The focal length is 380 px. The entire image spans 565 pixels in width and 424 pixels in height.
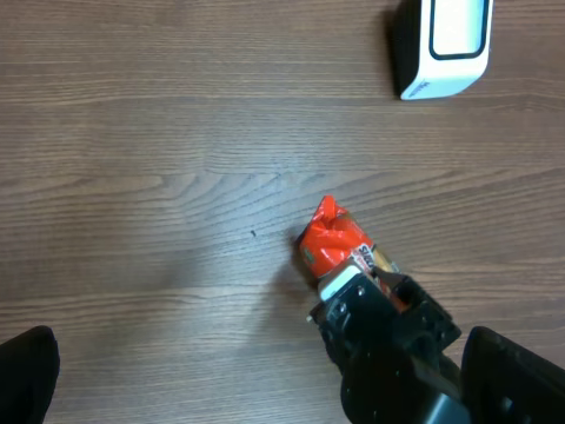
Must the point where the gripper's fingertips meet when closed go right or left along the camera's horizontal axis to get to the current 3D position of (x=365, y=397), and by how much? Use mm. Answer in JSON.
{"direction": "right", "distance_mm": 60}

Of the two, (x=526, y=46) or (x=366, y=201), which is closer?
(x=366, y=201)

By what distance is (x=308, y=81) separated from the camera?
465 millimetres

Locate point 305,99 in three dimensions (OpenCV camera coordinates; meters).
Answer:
(0.027, -0.135, 0.462)

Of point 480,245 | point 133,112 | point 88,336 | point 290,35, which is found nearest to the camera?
point 88,336

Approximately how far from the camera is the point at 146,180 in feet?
1.339

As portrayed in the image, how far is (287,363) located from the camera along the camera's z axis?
433 millimetres

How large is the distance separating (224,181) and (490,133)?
0.360 metres

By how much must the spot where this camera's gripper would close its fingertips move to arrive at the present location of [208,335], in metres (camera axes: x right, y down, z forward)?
(-0.073, 0.101, 0.318)

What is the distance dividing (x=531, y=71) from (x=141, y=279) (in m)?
0.580

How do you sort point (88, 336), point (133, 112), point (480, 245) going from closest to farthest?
point (88, 336)
point (133, 112)
point (480, 245)

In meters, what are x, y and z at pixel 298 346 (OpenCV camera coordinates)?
(0.017, 0.154, 0.437)

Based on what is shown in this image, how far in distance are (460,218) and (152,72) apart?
41.6 cm

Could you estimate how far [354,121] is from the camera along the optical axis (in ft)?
1.563

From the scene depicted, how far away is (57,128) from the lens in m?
0.389

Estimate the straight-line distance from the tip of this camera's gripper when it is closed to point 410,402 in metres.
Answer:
0.164

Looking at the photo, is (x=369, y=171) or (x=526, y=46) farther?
(x=526, y=46)

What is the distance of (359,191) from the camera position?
47.1 cm

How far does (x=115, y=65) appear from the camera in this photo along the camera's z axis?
1.342ft

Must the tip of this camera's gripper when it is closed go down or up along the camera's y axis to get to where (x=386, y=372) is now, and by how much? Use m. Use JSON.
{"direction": "down", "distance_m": 0.065}

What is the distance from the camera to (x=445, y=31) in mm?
430

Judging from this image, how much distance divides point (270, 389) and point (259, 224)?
0.185 meters

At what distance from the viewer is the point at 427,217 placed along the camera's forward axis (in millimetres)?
491

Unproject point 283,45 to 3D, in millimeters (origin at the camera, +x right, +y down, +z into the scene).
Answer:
(0, -200, 461)

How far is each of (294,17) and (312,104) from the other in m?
0.110

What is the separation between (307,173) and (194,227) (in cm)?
14.6

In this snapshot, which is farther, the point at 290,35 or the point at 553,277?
the point at 553,277
